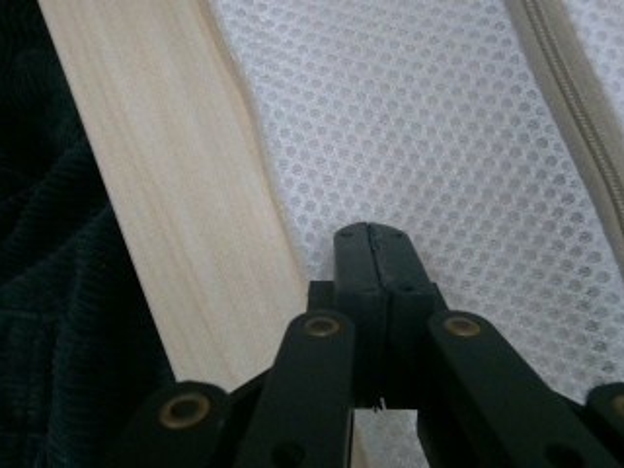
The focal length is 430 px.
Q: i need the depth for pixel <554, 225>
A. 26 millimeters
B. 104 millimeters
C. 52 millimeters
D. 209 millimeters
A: B
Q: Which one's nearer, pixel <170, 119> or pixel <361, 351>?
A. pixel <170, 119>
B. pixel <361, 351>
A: B
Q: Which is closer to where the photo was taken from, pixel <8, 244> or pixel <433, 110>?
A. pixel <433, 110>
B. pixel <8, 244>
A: A
